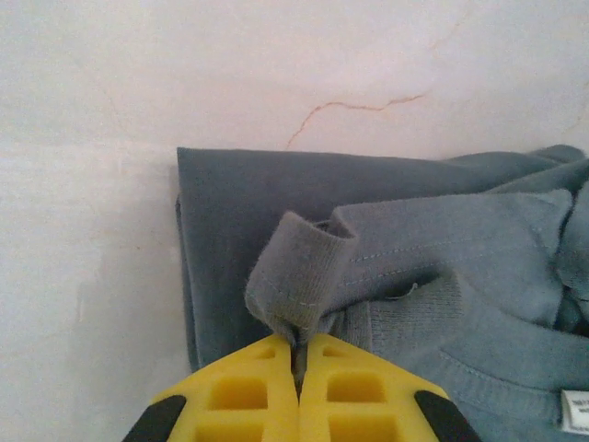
Estimate depth: the spot at [311, 132]. Give it in cm. Answer: 17.7 cm.
Given 9 cm, is the spot at [467, 200] nearer the camera than that? Answer: No.
Camera distance of the spot at [422, 74] (cm)? Answer: 20.3 cm.
Depth of the spot at [15, 398] from the viewer (cm)? Answer: 13.1 cm.
